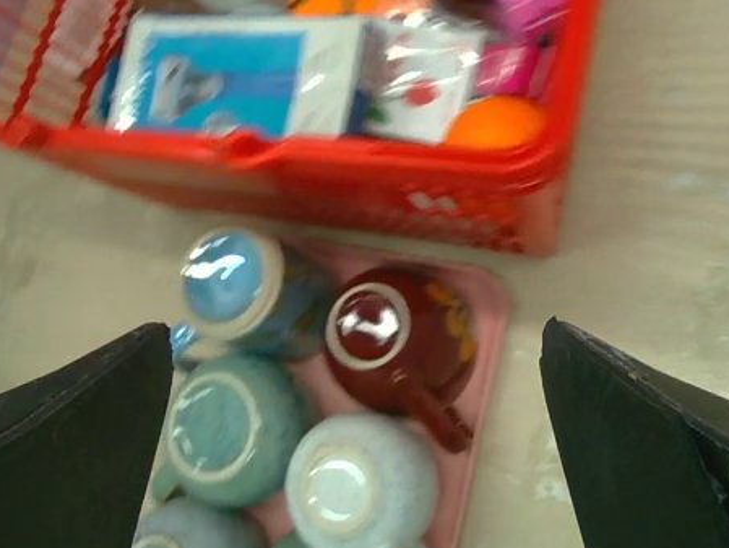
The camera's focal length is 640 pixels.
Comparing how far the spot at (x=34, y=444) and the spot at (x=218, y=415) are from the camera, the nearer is the spot at (x=34, y=444).
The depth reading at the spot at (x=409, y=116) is 43 cm.
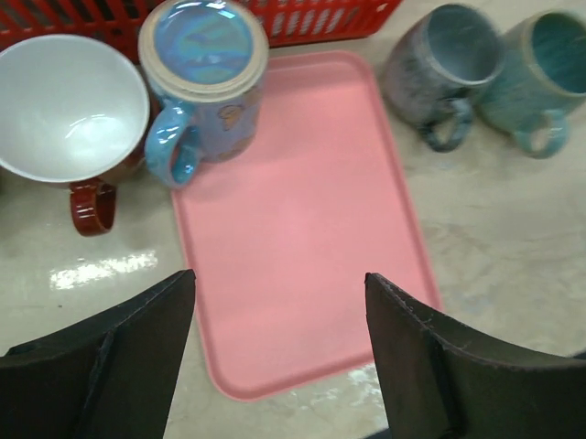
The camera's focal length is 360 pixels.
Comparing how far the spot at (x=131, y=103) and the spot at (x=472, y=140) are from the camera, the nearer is the spot at (x=131, y=103).
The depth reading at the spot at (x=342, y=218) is 34 cm.
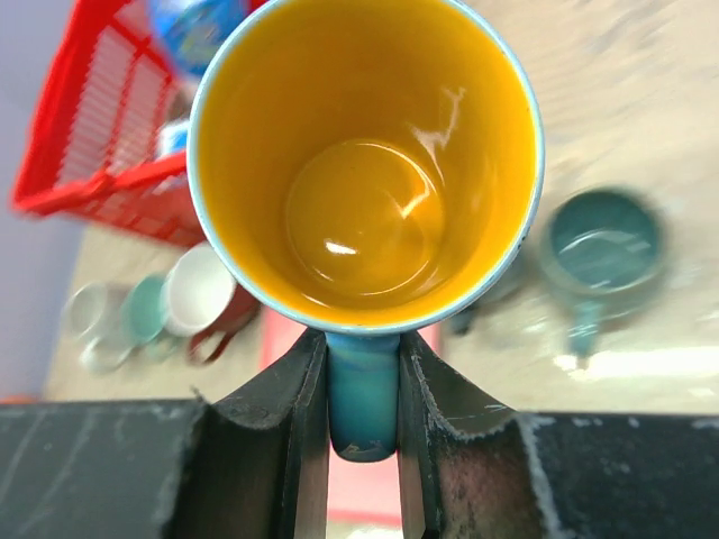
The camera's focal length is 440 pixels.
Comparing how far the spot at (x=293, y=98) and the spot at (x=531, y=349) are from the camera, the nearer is the spot at (x=293, y=98).
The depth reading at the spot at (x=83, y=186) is 40 cm.
